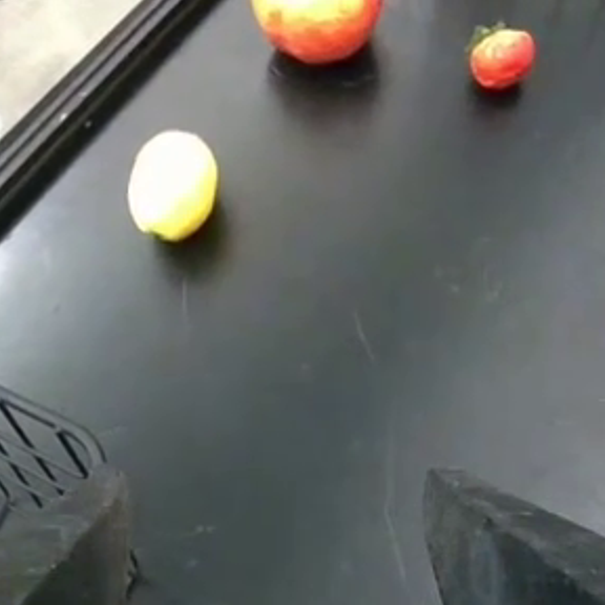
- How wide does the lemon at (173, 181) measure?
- around 4.9 centimetres
